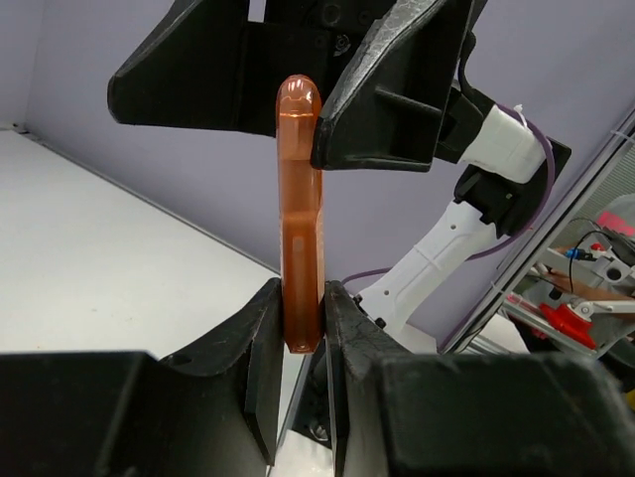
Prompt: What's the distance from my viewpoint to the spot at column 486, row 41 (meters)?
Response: 0.637 m

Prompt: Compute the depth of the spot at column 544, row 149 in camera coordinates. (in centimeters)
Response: 42.7 cm

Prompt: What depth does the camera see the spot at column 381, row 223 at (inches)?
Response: 30.4 in

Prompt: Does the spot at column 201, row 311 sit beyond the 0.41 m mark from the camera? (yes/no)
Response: yes

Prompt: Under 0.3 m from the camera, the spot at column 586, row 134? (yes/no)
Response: no

